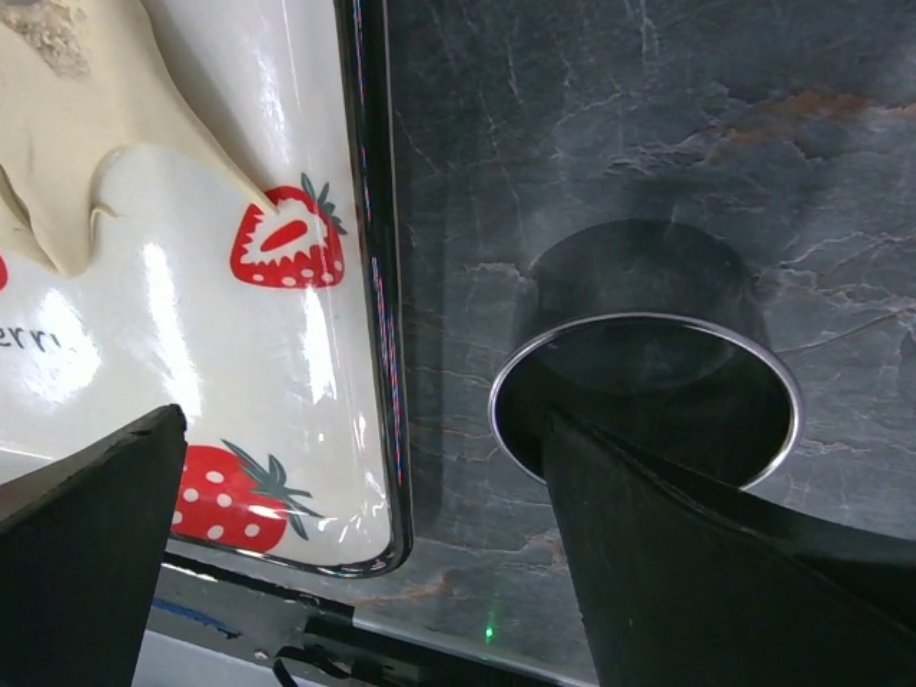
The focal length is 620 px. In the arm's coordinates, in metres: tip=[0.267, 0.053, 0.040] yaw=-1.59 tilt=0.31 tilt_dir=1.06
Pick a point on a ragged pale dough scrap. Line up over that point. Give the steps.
Ragged pale dough scrap: at (60, 93)
Spot straight below the gripper: (387, 350)
Offset right in the image ≈ -0.077 m
Offset up in the image ≈ 0.063 m
Image right, in the arm's axes = (cos(yaw), sin(yaw)) = (cos(-1.59), sin(-1.59)) = (-0.019, -1.000)
Image up, in the arm's axes = (-sin(yaw), cos(yaw)) = (1.000, -0.019)
Move = offset right · image right + offset up · image up = -0.077 · (-0.019, -1.000) + 0.063 · (1.000, -0.019) = (0.064, 0.076) m
Target = tip + move = (0.267, 0.053) + (0.064, 0.076) = (0.331, 0.129) m
Length of the move = √(0.064² + 0.076²) = 0.099 m
Already lined up (within 0.02 m)? 0.099 ≥ 0.02, so no
